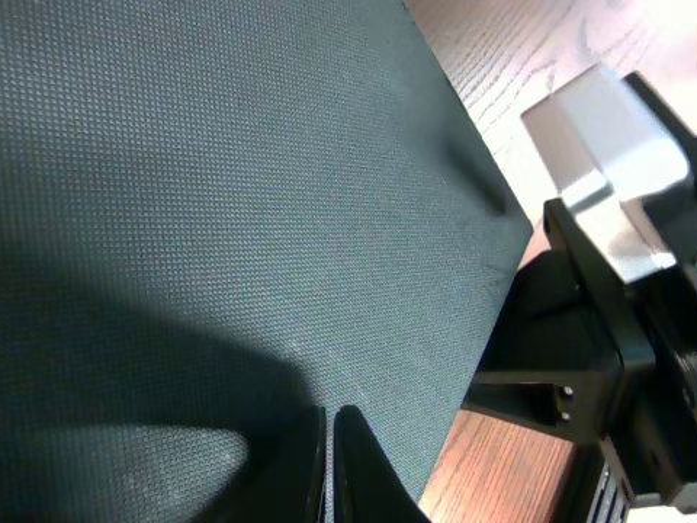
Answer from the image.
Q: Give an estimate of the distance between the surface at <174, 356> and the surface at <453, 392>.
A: ~88 millimeters
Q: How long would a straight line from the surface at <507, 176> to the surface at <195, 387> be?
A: ~263 millimeters
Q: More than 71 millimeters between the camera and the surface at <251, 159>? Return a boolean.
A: true
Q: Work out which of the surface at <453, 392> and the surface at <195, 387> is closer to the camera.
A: the surface at <195, 387>
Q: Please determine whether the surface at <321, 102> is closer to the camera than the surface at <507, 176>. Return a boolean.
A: true
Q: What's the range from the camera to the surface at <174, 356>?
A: ~87 millimeters
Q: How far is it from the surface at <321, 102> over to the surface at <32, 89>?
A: ~64 millimeters
